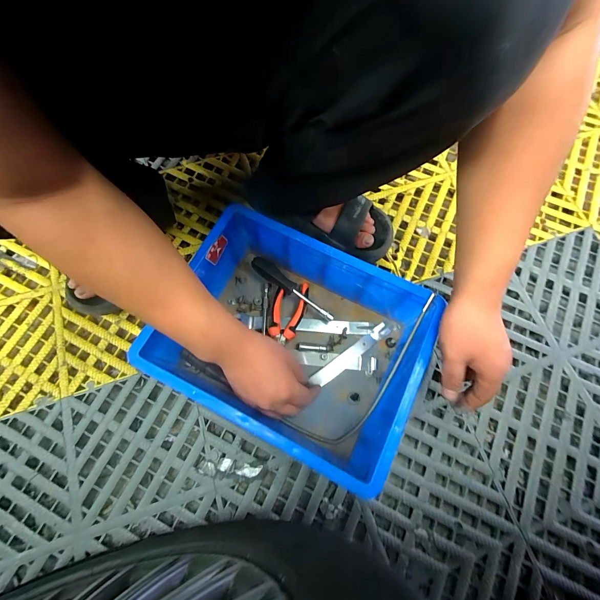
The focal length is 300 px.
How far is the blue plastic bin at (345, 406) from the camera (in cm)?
43.8
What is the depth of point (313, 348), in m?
0.48
